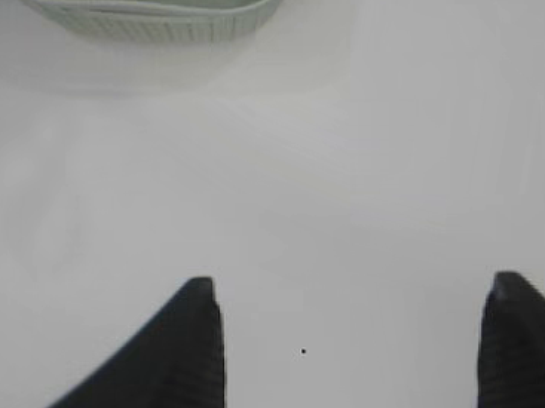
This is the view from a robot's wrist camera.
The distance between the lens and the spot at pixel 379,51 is 0.434 m.
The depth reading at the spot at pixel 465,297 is 0.424 m.
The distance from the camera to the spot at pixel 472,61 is 0.434 m.
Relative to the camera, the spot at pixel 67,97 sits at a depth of 0.428 m.
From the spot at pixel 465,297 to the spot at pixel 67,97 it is 0.256 m.
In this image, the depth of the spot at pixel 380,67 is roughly 0.433 m.
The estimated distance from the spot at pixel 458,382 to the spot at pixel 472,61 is 0.191 m.
